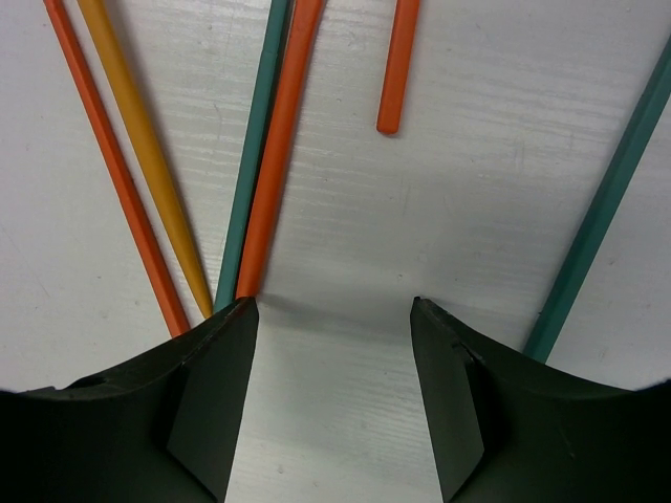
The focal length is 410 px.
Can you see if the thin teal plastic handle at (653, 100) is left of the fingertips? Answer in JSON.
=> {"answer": false}
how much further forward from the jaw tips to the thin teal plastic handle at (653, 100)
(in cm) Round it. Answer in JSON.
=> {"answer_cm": 3}
